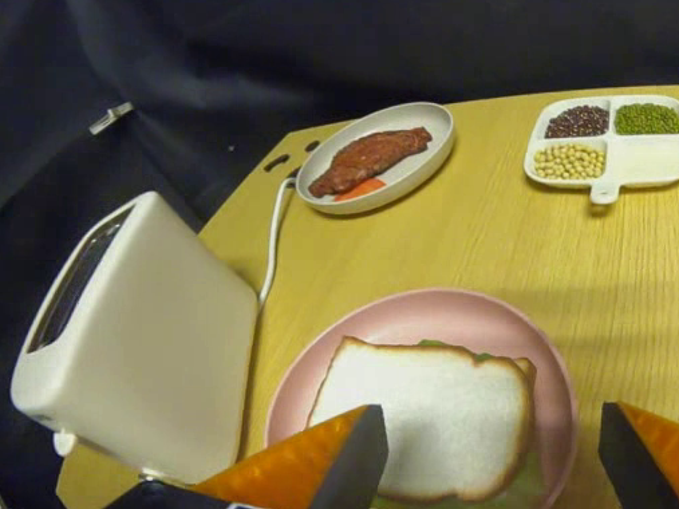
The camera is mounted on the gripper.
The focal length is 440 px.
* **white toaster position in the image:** (143, 355)
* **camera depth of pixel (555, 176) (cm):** 34.3
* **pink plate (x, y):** (552, 375)
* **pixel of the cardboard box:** Cardboard box not found
